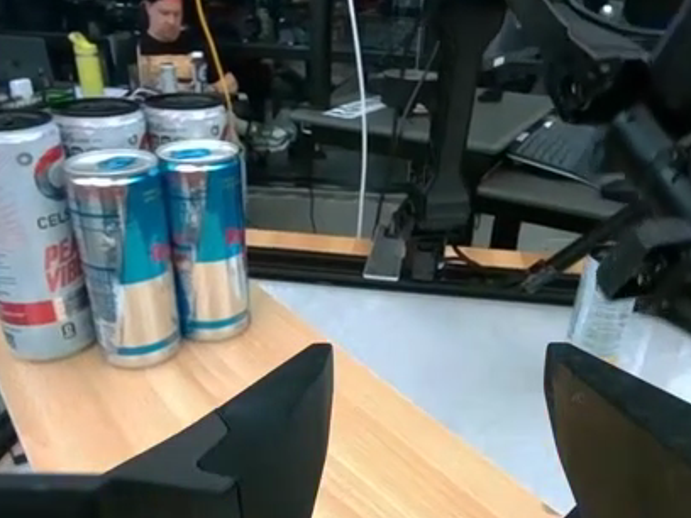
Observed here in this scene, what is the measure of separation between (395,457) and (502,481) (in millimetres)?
60

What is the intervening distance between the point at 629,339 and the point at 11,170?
675 mm

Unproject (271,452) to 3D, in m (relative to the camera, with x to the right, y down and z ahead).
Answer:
(-0.009, 0.024, 0.067)

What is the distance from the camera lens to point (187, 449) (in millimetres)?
65

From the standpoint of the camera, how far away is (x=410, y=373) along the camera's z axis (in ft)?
2.006

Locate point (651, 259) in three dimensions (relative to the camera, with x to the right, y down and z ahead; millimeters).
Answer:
(167, 0, 286)

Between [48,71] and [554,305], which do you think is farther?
[48,71]

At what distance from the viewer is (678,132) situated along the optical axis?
340 mm

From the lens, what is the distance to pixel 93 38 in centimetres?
245.5

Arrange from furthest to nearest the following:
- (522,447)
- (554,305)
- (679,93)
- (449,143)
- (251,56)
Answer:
(251,56), (554,305), (449,143), (522,447), (679,93)

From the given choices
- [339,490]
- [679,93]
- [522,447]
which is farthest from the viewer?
[522,447]

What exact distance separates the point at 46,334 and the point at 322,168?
10.827 ft

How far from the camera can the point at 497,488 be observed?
0.945 feet

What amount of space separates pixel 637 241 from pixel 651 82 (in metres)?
0.137

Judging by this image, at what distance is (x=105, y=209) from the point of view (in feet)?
1.069

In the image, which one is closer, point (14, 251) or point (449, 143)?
point (14, 251)

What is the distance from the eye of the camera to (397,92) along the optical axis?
46.72 inches

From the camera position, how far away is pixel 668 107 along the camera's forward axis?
33.6cm

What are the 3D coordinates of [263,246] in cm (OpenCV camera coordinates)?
(-12.7, -2.0, 87.7)

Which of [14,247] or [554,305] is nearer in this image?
[14,247]

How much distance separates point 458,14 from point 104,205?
1.385ft

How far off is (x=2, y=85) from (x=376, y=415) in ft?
8.973

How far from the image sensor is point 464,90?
2.051 feet
